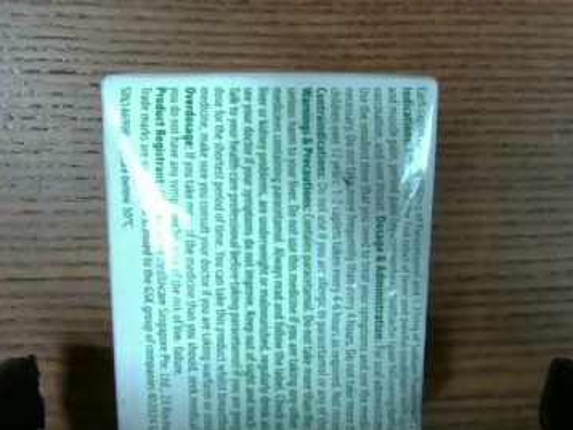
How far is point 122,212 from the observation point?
8.0 centimetres

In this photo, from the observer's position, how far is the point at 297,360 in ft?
0.27

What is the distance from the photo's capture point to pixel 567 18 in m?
0.10

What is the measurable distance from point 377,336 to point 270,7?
6.6 centimetres

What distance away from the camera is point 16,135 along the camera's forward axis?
0.10 metres

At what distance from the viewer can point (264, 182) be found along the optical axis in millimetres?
79

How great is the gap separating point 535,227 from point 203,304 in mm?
74

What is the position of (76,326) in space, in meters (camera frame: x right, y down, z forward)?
(-0.044, 0.023, 0.110)

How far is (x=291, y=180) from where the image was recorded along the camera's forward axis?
0.08 meters

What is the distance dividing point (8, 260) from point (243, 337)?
0.06 meters

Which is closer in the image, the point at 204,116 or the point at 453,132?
the point at 204,116

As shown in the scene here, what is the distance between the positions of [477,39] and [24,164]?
96 mm

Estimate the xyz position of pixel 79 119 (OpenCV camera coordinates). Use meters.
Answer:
(-0.041, -0.019, 0.104)

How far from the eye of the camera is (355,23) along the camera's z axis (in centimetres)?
10.4

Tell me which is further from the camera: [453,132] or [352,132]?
[453,132]

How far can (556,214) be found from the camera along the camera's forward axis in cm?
11.1

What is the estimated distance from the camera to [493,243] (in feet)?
0.36

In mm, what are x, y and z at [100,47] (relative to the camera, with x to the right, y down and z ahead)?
(-37, -33, 103)

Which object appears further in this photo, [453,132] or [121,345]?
[453,132]
